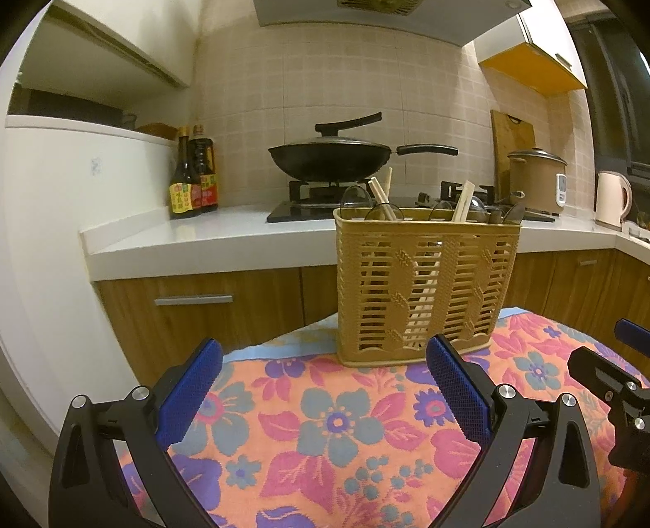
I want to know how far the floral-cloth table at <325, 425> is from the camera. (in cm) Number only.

17.3

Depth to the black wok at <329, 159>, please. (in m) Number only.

0.514

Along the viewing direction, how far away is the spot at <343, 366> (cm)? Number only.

24.0

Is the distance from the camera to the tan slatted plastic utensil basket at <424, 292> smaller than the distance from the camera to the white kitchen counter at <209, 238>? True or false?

True

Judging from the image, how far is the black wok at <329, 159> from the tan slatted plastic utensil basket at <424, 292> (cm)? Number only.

40.0

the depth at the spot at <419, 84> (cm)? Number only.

79.0

